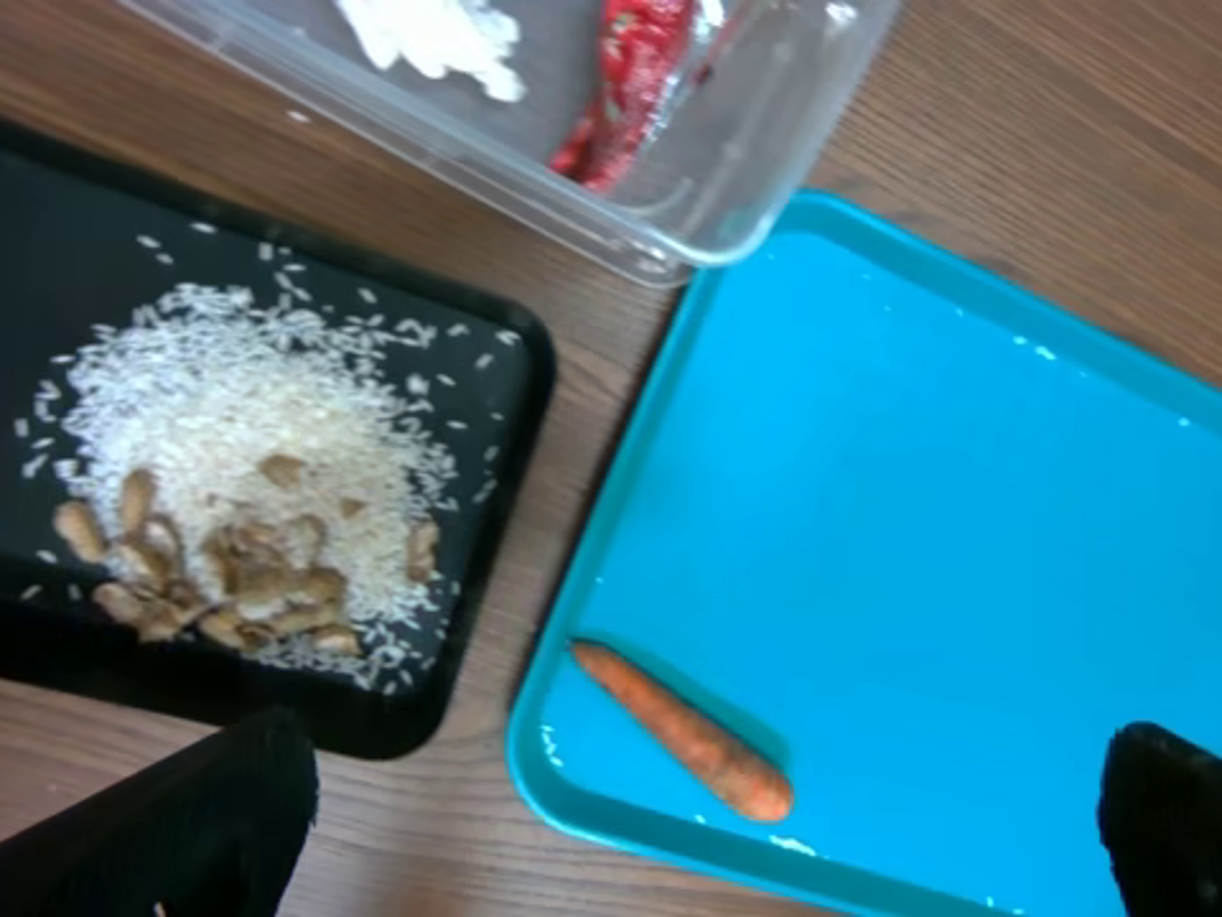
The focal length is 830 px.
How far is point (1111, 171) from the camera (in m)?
0.395
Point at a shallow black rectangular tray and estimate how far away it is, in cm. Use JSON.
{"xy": [26, 217], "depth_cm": 30.6}
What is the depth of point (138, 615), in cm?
32.8
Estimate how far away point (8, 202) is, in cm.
30.4
